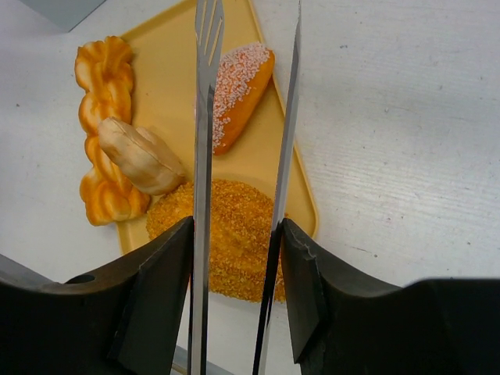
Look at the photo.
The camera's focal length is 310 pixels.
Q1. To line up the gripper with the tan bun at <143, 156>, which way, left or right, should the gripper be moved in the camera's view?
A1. left

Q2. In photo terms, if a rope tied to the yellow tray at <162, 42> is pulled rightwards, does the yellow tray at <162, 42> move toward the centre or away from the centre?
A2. toward the centre

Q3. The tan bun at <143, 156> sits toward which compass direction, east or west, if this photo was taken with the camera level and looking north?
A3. west

